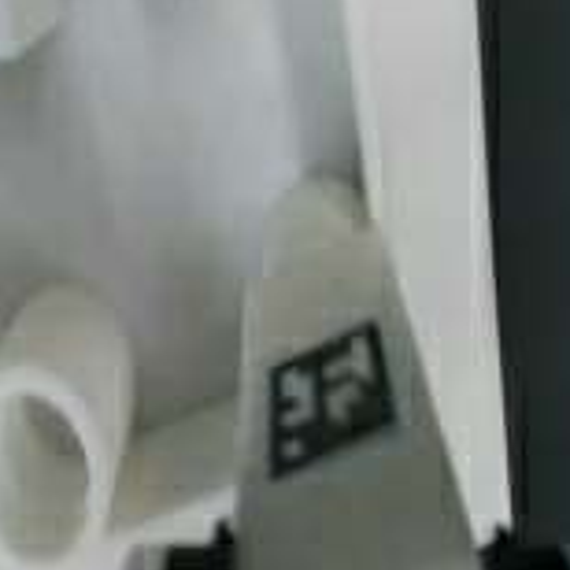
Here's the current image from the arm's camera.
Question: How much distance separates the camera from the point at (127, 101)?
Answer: Somewhere near 5.7 inches.

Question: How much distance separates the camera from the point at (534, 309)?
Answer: Somewhere near 6.2 inches.

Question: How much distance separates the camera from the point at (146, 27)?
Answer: Somewhere near 5.6 inches.

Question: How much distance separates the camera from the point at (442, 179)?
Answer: Somewhere near 4.7 inches.

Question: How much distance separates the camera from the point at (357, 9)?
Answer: Somewhere near 4.5 inches.

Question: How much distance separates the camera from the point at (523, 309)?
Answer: Somewhere near 6.2 inches.

